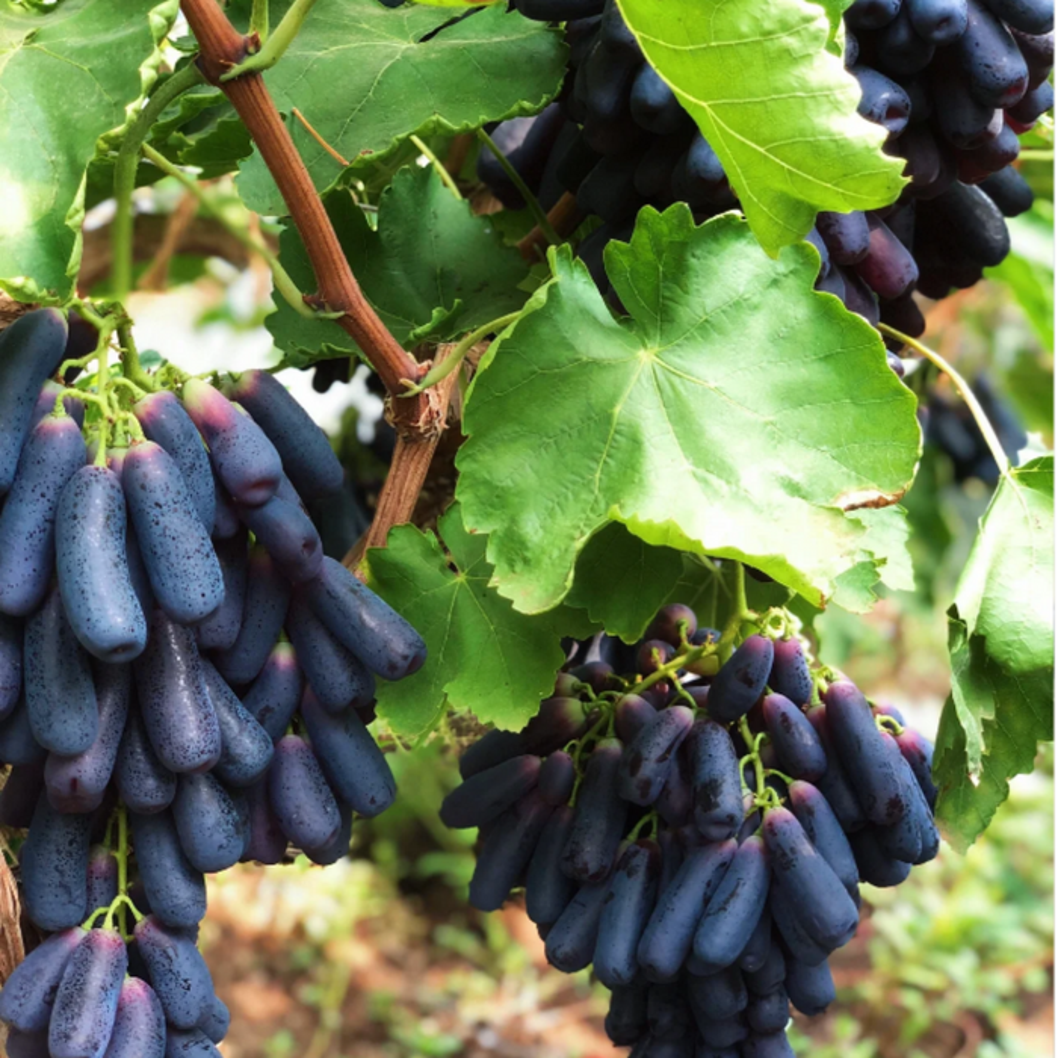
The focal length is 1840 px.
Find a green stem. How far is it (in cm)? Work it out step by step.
Pixel: (129, 174)
Opposite edges: (114, 295), (189, 62)
Size in the image = √((189 − 114)² + (295 − 62)²) = 245 px
Real size ≈ 5.9 cm
Distance from the camera = focal length × real size ÷ size in the image = 1840 × 5.9 ÷ 245 = 44.3 cm
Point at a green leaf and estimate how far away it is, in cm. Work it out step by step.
Pixel: (683, 413)
Opposite edges: (461, 449), (906, 390)
Size in the image = √((906 − 461)² + (449 − 390)²) = 449 px
Real size ≈ 11.2 cm
Distance from the camera = focal length × real size ÷ size in the image = 1840 × 11.2 ÷ 449 = 45.9 cm
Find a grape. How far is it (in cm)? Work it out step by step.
Pixel: (171, 535)
Opposite edges: (139, 445), (200, 620)
Size in the image = √((200 − 139)² + (620 − 445)²) = 185 px
Real size ≈ 4.2 cm
Distance from the camera = focal length × real size ÷ size in the image = 1840 × 4.2 ÷ 185 = 41.8 cm
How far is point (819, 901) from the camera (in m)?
0.48
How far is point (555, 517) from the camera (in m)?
0.46
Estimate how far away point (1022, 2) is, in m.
0.49
